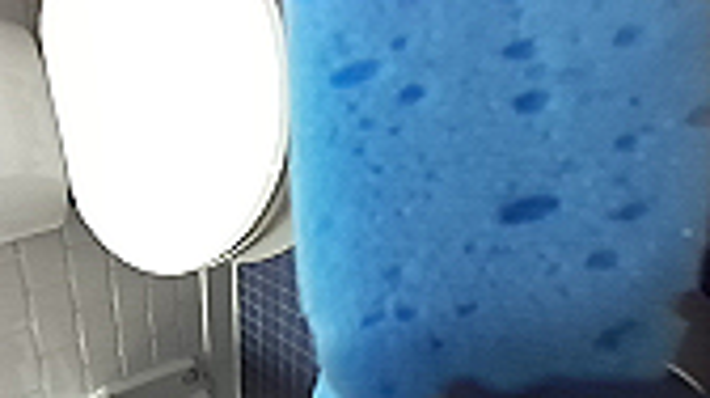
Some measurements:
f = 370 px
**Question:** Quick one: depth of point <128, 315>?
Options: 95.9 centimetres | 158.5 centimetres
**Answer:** 95.9 centimetres

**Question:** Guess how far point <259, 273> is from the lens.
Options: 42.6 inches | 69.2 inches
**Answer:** 42.6 inches

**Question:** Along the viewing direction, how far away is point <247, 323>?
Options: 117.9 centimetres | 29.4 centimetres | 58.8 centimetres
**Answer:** 117.9 centimetres

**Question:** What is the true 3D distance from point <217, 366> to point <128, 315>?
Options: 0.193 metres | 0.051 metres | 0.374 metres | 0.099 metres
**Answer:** 0.374 metres

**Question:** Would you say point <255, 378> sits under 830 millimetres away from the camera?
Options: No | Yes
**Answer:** No

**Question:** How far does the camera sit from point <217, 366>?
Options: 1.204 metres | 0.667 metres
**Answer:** 1.204 metres

